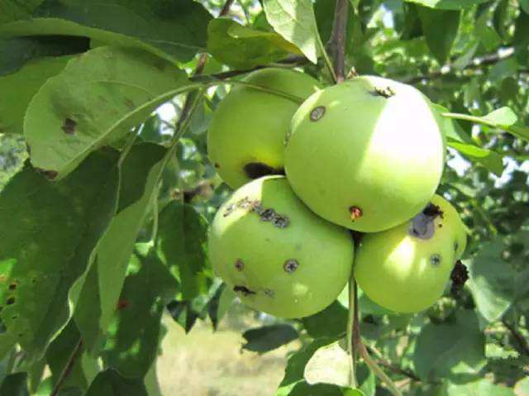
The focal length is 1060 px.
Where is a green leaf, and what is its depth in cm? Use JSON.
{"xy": [120, 240], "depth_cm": 37.0}
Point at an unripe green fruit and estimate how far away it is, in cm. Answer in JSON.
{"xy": [366, 154], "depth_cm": 31.7}
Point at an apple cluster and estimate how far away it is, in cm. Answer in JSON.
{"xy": [331, 194], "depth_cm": 32.3}
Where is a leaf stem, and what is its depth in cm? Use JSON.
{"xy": [351, 331], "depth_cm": 34.5}
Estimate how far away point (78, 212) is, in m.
0.377
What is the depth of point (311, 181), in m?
0.326
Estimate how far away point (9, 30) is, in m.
0.340
